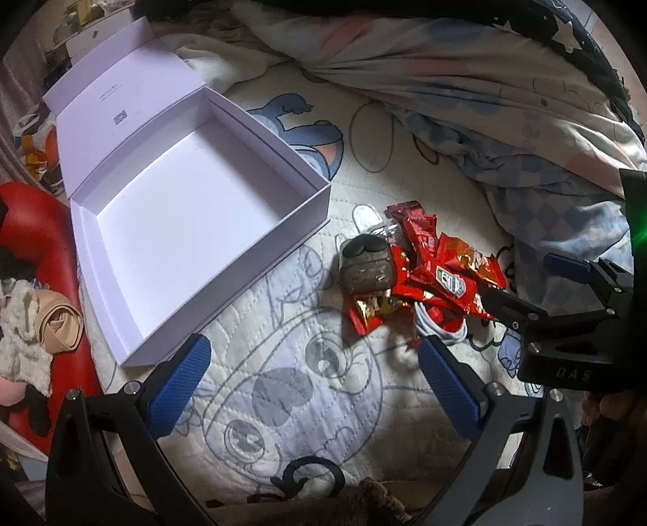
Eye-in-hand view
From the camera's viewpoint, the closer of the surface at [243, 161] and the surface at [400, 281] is the surface at [400, 281].
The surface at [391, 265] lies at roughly 7 in from the camera.
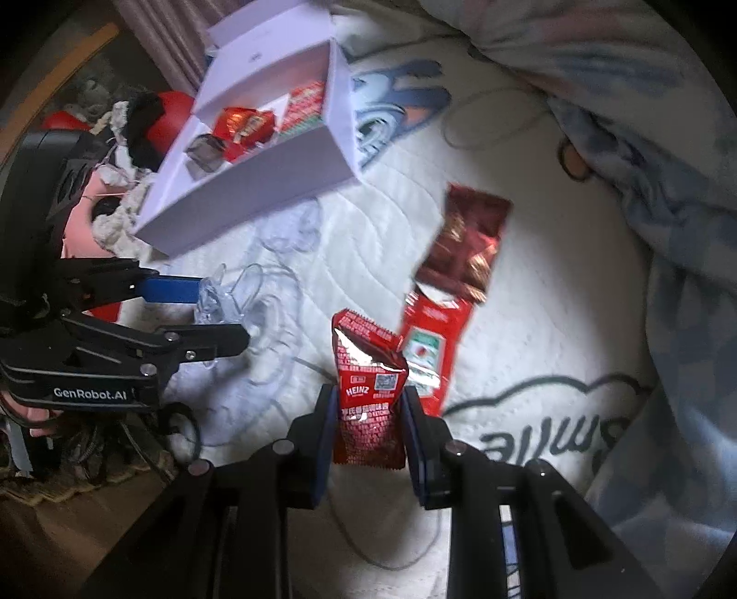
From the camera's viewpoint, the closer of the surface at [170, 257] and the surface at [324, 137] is the surface at [324, 137].
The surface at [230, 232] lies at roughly 9 in from the camera.
